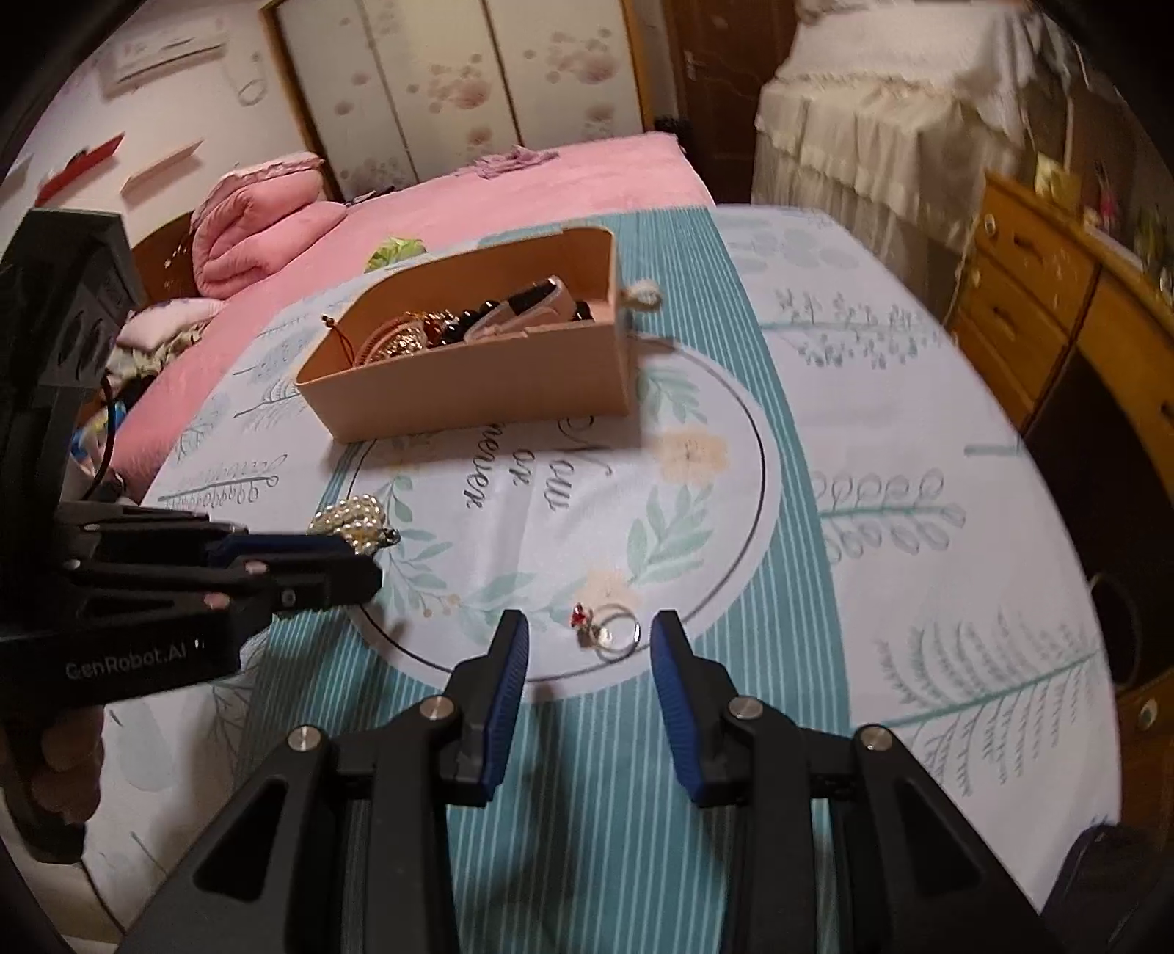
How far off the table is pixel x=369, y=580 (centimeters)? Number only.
2.1
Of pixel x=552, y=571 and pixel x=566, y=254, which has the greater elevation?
pixel x=566, y=254
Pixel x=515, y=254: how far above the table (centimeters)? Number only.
3.7
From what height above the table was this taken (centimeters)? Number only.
13.7
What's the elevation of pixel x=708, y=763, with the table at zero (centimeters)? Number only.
5.2
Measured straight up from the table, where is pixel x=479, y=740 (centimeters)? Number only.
5.8
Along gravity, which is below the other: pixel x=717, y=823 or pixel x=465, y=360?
pixel x=717, y=823
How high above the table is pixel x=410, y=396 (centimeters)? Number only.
2.4
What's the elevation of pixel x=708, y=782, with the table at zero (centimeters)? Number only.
5.4
